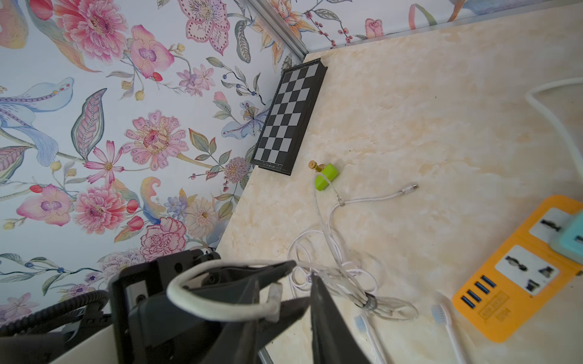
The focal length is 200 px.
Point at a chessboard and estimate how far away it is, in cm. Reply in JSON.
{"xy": [300, 82], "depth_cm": 59.5}
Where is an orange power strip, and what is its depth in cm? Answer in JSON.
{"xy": [525, 272], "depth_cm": 21.4}
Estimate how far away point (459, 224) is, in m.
0.284
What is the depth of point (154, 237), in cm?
62.5
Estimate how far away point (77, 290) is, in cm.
54.7
